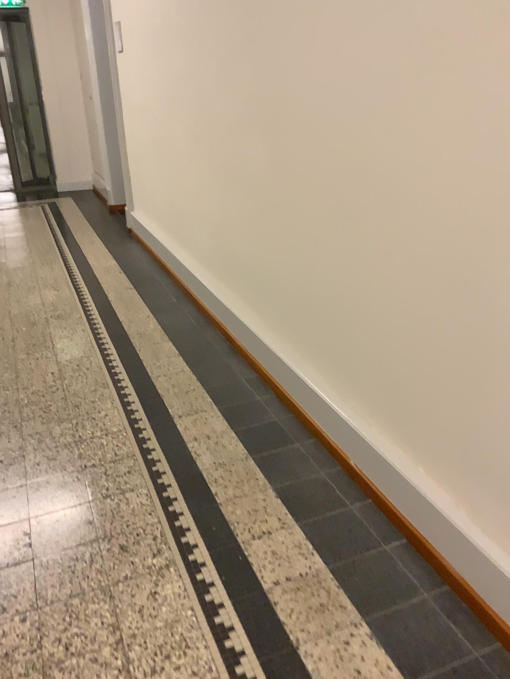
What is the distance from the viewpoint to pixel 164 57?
374 cm

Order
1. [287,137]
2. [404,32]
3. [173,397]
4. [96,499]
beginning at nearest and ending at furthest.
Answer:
[404,32]
[96,499]
[287,137]
[173,397]

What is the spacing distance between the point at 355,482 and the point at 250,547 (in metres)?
0.48

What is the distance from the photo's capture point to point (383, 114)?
5.47 ft

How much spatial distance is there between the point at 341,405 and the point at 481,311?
2.88 feet

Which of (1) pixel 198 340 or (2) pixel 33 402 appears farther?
(1) pixel 198 340

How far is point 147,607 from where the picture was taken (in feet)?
5.49

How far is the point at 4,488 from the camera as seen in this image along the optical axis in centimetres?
218

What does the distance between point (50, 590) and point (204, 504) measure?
548 mm

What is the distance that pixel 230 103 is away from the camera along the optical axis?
278 centimetres

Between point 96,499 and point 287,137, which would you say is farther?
point 287,137

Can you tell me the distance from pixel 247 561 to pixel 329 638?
1.13 feet

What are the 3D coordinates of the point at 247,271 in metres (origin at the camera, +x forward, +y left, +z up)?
(2.93, 0.04, 0.33)

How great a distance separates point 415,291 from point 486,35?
658 mm

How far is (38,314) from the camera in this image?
379 cm

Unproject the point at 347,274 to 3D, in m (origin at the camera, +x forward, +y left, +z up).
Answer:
(2.04, -0.31, 0.22)

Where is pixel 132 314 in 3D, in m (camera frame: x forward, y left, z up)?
(3.69, 0.75, 0.15)

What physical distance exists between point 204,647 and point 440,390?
0.91 metres

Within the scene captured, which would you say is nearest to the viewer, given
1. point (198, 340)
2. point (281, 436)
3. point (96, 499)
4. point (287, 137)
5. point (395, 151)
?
point (395, 151)

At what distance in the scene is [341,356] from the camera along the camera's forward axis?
220 cm

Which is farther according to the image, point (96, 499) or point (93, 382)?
point (93, 382)

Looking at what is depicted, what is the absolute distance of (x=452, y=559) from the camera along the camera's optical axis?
167 cm

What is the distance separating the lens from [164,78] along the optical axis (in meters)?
3.82
